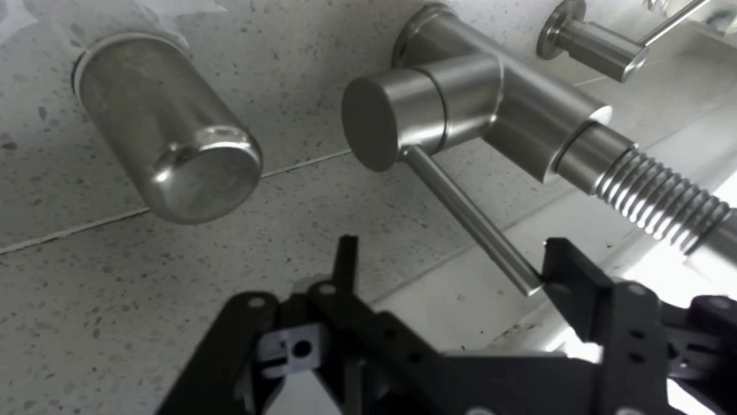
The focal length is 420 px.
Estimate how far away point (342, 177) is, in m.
0.261
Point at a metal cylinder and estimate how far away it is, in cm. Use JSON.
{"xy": [182, 144], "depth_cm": 13.1}
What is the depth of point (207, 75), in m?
0.188
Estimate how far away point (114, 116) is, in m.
0.142
